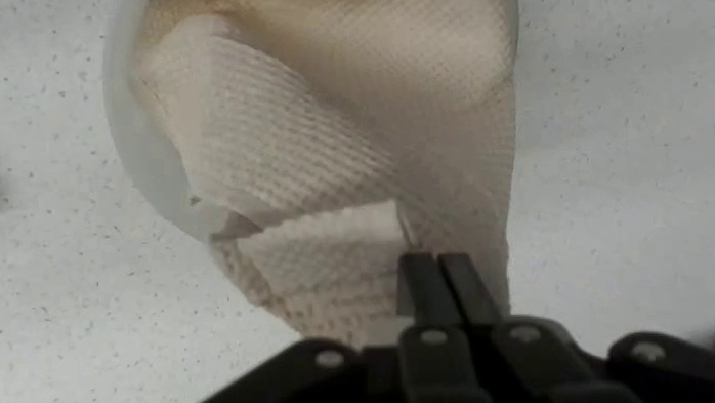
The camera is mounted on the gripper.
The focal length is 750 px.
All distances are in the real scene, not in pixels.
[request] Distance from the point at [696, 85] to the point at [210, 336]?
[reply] about 380 millimetres
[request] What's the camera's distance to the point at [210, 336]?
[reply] about 511 millimetres
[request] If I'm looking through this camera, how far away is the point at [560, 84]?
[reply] about 505 millimetres
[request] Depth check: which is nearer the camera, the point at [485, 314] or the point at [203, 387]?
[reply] the point at [485, 314]
